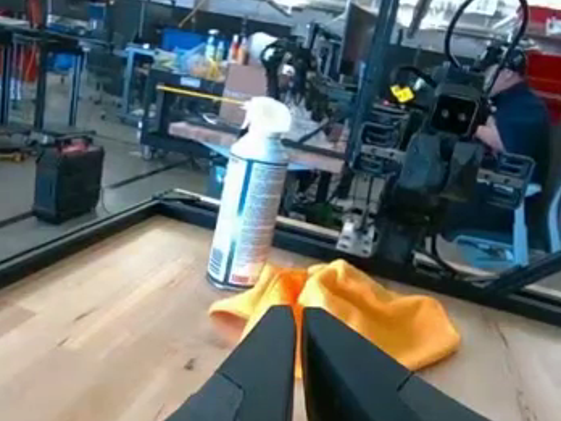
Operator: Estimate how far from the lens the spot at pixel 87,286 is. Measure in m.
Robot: Depth: 0.533 m.
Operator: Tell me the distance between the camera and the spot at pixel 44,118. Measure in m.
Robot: 4.642 m from the camera.
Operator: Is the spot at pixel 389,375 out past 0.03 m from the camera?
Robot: yes
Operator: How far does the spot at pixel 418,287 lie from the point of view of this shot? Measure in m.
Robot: Around 0.750 m.
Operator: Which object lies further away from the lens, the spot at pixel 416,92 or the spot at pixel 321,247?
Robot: The spot at pixel 321,247 is the farther one.
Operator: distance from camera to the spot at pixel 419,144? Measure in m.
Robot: That's 0.566 m.
